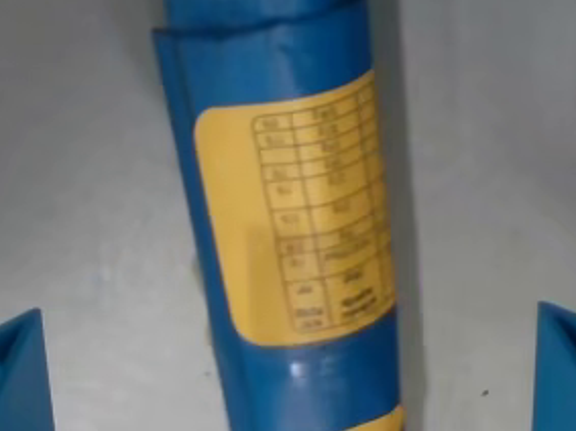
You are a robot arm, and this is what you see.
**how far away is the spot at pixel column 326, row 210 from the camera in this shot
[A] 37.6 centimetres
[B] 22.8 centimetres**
B

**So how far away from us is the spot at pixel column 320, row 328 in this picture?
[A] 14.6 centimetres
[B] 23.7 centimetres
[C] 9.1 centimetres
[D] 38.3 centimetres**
B

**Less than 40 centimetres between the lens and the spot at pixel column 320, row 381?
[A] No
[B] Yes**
B

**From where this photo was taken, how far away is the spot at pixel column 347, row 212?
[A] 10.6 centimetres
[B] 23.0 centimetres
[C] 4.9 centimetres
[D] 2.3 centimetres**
B

